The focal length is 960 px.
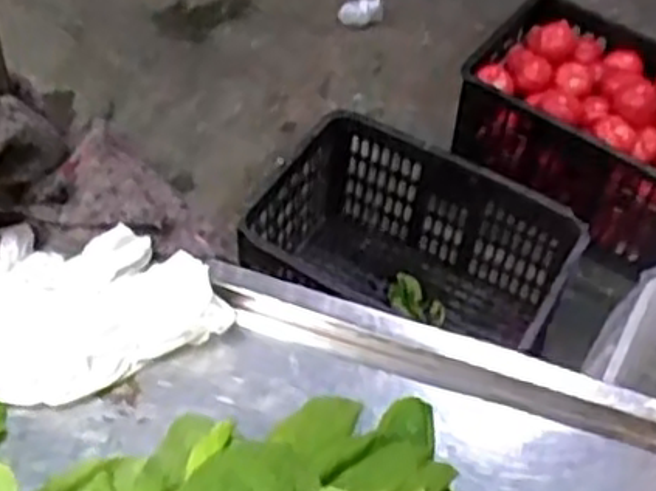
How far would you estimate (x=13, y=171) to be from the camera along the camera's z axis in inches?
25.58

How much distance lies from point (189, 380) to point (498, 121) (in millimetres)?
1140

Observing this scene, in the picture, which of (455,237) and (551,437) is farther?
(455,237)

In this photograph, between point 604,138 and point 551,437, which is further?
point 604,138

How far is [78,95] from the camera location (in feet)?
6.14

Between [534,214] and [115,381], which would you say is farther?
[534,214]

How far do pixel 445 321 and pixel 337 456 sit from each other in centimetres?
107.0

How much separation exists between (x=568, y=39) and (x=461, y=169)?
37.2 centimetres

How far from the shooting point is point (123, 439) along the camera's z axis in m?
0.61

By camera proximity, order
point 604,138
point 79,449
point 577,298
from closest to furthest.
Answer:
1. point 79,449
2. point 604,138
3. point 577,298

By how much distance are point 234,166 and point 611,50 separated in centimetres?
71.8

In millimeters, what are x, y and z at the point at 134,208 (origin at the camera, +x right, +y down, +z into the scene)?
(-133, -25, 666)

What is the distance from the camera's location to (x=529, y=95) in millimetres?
1684

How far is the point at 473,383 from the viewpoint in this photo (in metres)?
0.64

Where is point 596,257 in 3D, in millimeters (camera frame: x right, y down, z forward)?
(494, 23, 1753)

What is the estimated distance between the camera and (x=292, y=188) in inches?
62.56

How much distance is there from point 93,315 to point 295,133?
1.24 metres

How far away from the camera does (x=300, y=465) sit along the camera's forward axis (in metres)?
0.54

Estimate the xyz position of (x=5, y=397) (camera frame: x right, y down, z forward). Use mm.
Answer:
(-205, 97, 614)

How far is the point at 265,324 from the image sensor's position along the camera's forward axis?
26.65 inches

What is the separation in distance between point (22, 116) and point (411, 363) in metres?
0.30

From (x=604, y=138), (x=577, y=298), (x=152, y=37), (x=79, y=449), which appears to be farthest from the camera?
(x=152, y=37)

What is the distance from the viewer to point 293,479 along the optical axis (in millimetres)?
521
